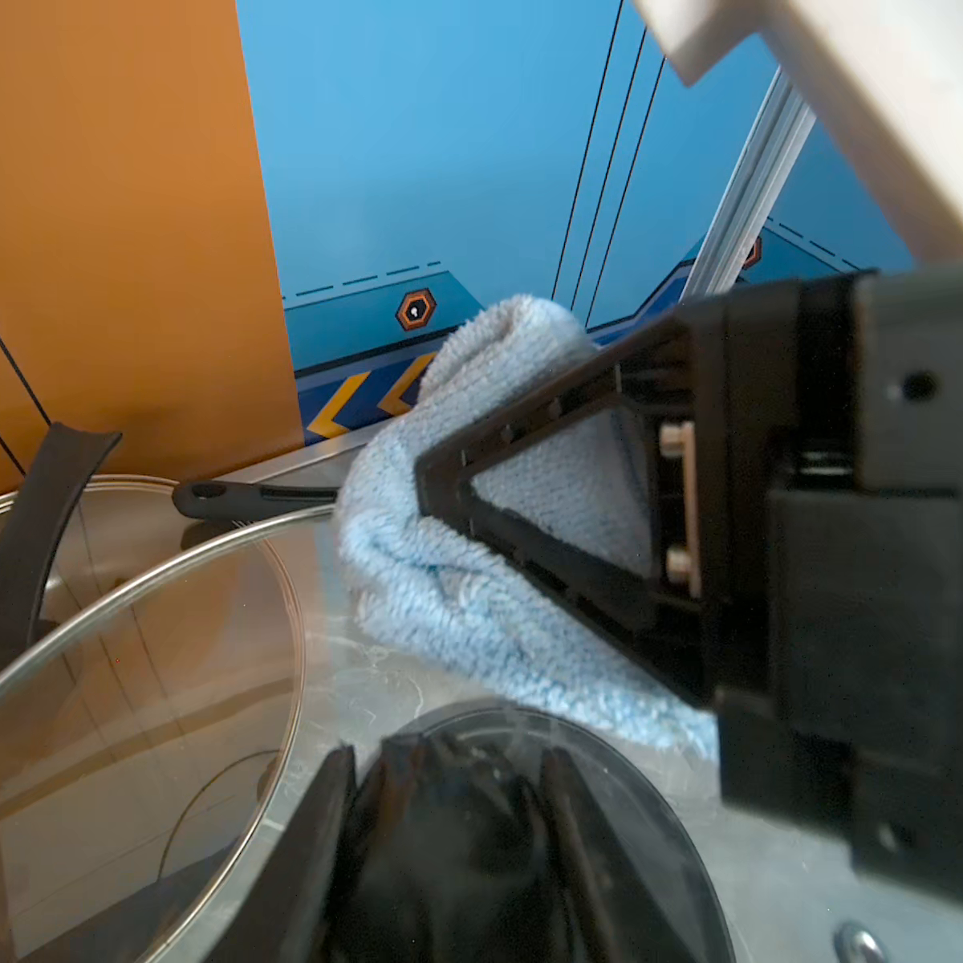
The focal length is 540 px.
Centering the tool tip on the black pan handle @ 10,627 calls for a sideways translation of 9.0 in left.
Distance from the fingertips to the light-blue cloth @ 444,603: 1.6 in.
Along where the gripper points, the separation between its tips and the black pan handle @ 10,627 is 6.1 in.
